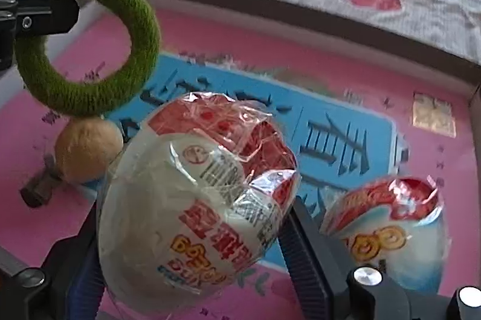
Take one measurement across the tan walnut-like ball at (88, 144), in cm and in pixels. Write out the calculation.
Actual size ≈ 3.6 cm
Endpoints: (63, 180), (106, 119)
Size in pixels = √((106 - 63)² + (180 - 119)²) = 75 px
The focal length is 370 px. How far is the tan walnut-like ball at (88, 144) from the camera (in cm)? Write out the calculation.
Distance from the camera = focal length × actual size / size in pixels = 370 × 3.6 / 75 = 17.8 cm
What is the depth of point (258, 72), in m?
0.237
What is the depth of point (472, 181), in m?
0.171
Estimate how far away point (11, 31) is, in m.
0.106
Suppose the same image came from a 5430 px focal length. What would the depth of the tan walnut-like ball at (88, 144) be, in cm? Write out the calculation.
Distance from the camera = focal length × actual size / size in pixels = 5430 × 3.6 / 75 = 260.6 cm
